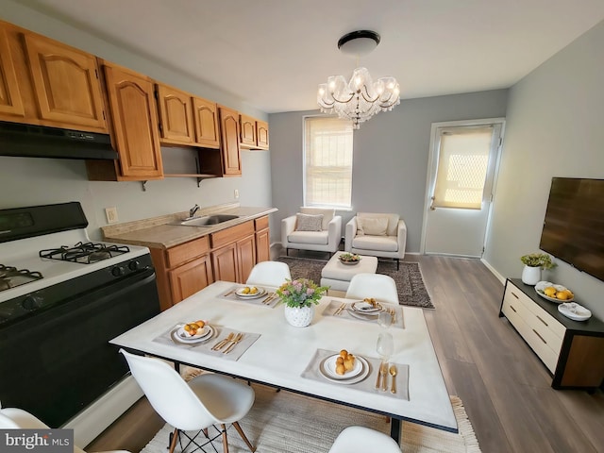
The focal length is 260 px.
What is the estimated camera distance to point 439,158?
13.3 ft

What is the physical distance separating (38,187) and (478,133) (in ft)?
16.4

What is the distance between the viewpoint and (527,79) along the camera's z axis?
3.04 meters

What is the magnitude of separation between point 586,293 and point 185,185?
12.3ft

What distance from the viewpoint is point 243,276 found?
3.11 meters

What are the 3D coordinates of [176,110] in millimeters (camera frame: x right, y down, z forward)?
(-1138, -1052, 2338)

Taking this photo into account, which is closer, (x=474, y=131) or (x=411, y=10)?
(x=411, y=10)

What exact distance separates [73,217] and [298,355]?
188cm

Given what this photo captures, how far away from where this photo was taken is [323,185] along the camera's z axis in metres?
4.82

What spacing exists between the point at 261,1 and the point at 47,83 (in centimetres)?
135

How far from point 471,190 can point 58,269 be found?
15.7ft

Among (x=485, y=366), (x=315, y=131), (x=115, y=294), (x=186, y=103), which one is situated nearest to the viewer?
(x=115, y=294)

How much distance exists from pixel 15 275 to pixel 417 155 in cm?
460

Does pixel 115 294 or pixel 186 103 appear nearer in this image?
pixel 115 294

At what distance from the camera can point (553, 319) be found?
1.79m

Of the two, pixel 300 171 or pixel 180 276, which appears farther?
pixel 300 171

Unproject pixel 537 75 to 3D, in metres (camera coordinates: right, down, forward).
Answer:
(2.56, -1.64, 2.79)

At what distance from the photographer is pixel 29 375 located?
120 centimetres

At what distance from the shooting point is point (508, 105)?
3.58 metres

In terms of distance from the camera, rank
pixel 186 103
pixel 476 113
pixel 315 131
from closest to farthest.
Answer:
pixel 186 103 < pixel 476 113 < pixel 315 131

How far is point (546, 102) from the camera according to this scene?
262cm

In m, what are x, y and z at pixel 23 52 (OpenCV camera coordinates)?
(-1.48, -0.92, 1.36)

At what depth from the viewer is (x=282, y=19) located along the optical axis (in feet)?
5.96
